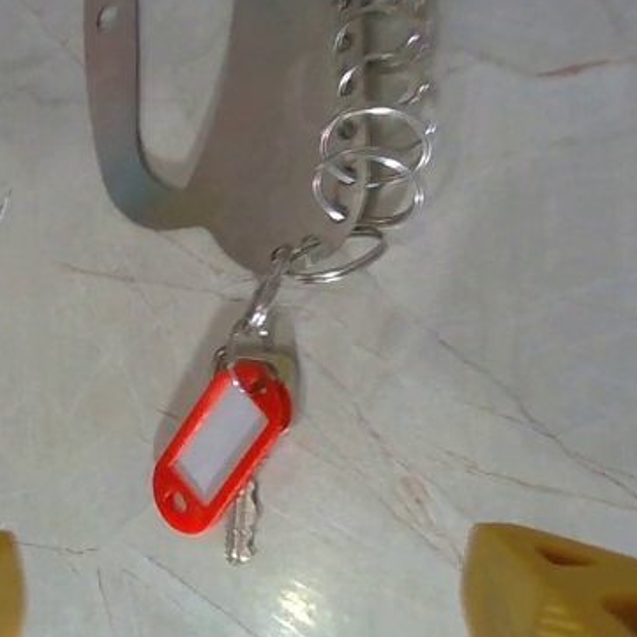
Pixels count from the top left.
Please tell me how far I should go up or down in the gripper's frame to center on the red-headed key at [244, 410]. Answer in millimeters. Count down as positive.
25

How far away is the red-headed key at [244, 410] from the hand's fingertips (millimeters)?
77

